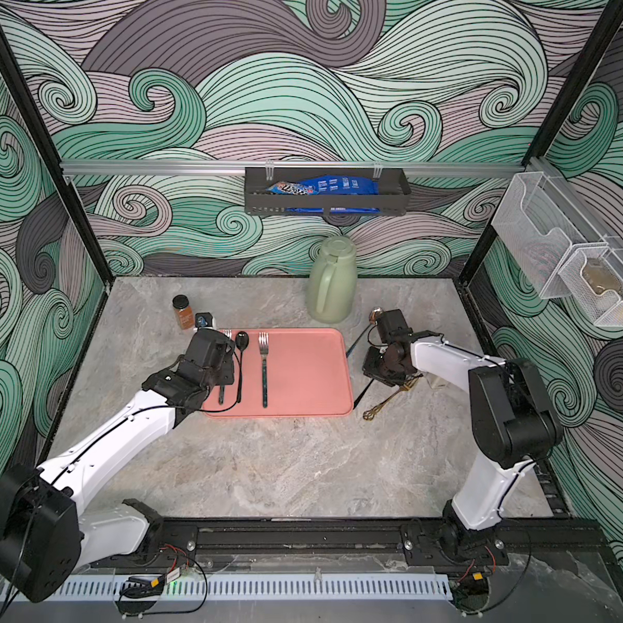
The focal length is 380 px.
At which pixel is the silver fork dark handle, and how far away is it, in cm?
(263, 337), 105.8 cm
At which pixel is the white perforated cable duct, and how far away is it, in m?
(78, 585), 0.708 m
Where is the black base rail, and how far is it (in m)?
(220, 545), 0.759 m
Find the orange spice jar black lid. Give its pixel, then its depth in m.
(180, 301), 1.040 m
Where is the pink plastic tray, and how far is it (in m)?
(298, 373), 0.994 m
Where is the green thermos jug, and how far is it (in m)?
(332, 278), 0.949 m
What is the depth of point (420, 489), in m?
0.822
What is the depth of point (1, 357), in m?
0.788
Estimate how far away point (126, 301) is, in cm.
117.3
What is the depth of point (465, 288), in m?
1.282
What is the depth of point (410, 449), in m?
0.879
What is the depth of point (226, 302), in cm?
117.2
